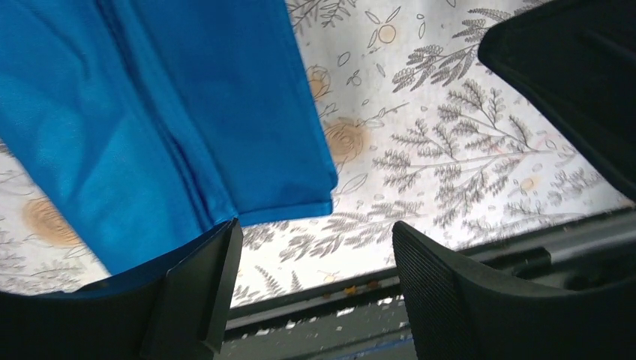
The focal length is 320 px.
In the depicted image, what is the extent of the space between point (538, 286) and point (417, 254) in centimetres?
4.0

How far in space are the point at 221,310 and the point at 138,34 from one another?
13.2 cm

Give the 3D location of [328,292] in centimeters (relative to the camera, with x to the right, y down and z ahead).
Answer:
(0.7, 8.9, 26.4)

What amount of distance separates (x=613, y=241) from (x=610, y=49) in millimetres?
250

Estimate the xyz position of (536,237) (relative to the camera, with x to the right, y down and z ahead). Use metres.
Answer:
(0.175, 0.043, 0.258)

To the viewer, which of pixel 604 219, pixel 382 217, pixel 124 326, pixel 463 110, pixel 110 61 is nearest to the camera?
pixel 124 326

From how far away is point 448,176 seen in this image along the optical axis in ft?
0.71

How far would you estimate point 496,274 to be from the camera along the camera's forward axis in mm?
84

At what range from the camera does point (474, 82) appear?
18.7 centimetres

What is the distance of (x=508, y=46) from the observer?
0.12 meters

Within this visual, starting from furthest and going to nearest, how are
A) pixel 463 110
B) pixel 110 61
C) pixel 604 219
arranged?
pixel 604 219 > pixel 463 110 > pixel 110 61

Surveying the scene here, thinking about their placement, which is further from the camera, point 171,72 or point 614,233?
point 614,233

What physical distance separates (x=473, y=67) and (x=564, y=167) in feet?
0.35

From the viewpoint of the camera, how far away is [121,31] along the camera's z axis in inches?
5.95

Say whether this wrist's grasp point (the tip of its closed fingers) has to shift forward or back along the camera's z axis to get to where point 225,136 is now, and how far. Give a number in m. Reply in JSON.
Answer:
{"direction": "forward", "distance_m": 0.032}

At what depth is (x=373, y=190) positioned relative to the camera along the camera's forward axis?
21.7cm

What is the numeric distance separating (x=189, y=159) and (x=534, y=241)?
0.27 meters

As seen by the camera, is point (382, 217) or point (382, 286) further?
point (382, 286)

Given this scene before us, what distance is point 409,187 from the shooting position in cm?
21.9

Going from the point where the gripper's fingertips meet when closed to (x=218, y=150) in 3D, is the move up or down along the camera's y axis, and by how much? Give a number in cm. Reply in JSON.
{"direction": "up", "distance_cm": 3.8}

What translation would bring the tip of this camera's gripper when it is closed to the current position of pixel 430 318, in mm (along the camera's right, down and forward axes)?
(36, 22, -53)

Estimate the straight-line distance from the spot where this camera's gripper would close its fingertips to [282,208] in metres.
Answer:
0.06

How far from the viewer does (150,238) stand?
20.4cm

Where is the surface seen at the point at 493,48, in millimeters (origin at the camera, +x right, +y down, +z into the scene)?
(65, -50, 119)

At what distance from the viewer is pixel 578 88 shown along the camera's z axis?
0.327 feet

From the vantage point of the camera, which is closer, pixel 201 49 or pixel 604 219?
pixel 201 49

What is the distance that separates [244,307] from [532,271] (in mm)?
243
